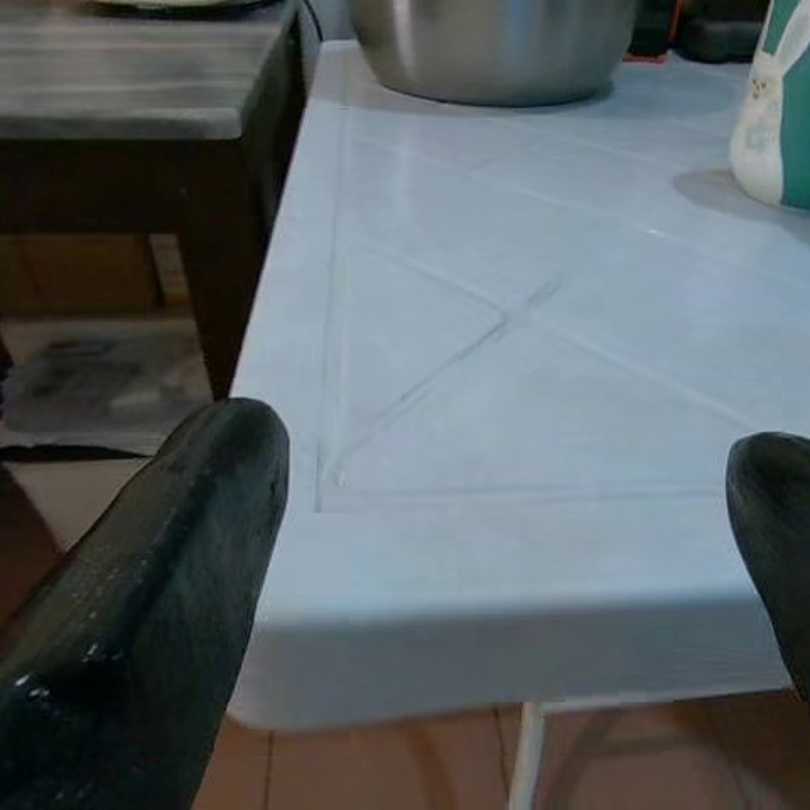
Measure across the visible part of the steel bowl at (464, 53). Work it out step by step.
Physical size ≈ 20.9 cm
Edge pixels: (365, 53), (623, 53)
Apparent size = 623 - 365 = 258 px
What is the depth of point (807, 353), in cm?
25.3
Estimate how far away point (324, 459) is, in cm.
18.9
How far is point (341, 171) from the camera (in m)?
0.390
